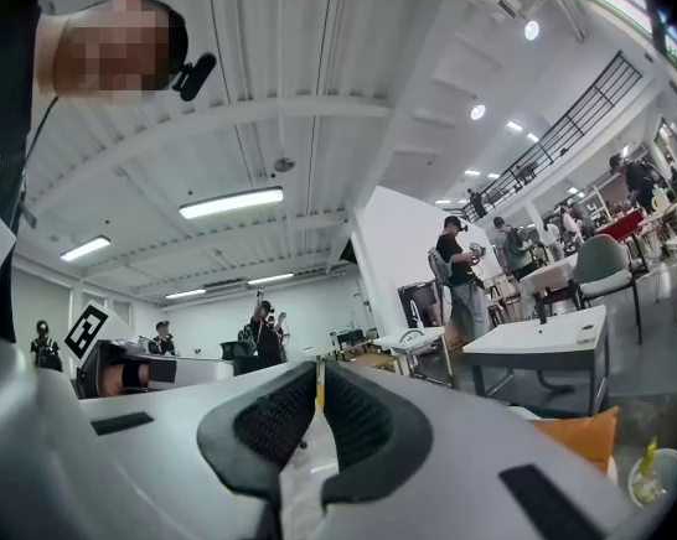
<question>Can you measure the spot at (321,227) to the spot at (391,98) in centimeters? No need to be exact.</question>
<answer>251 cm</answer>
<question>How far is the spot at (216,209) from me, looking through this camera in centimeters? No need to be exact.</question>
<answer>188 cm</answer>
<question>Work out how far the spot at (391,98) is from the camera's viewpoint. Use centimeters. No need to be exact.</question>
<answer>139 cm</answer>
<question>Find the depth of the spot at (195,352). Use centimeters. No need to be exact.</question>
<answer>363 cm</answer>
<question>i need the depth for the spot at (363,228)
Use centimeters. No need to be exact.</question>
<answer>279 cm</answer>
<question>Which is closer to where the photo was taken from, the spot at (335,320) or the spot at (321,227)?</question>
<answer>the spot at (321,227)</answer>
